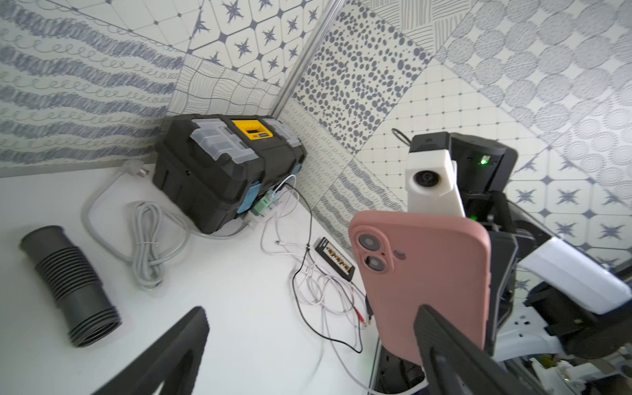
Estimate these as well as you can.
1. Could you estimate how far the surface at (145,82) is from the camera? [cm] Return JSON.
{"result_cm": 45}
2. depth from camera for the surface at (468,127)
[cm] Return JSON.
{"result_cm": 62}
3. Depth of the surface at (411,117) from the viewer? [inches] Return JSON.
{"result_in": 27}
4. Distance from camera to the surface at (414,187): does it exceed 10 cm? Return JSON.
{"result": true}
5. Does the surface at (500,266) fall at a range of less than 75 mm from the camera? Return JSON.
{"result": false}
